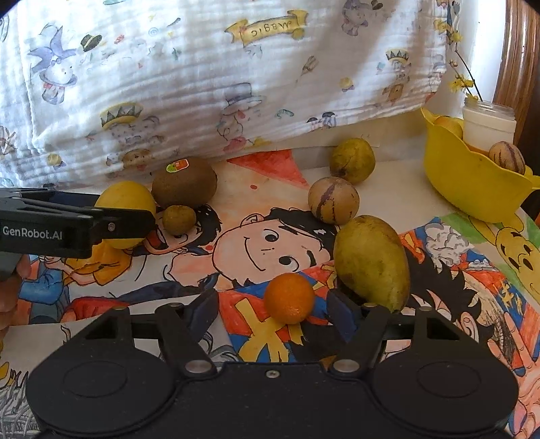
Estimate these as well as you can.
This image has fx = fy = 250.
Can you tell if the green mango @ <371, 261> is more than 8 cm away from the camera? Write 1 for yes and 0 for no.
1
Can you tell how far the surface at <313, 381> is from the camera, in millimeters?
Roughly 52 mm.
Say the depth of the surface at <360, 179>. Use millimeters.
Roughly 284 mm.
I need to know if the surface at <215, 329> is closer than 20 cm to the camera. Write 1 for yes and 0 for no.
1
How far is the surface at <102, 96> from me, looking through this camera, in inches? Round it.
Roughly 6 in.
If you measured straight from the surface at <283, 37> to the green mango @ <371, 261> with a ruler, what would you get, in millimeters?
Roughly 191 mm.
